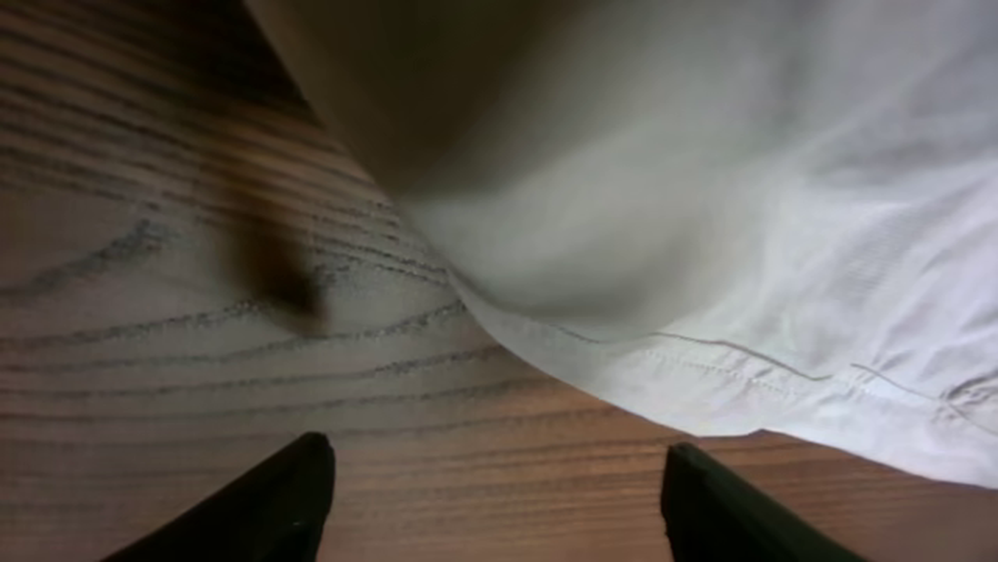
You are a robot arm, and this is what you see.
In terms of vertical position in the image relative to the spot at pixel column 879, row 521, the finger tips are further up.
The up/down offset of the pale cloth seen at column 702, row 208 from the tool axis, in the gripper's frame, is 3.8 cm up.
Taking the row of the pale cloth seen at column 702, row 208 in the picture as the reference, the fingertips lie below it.
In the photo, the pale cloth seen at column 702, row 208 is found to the right of the gripper.
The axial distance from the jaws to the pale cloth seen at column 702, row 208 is 3.6 cm.
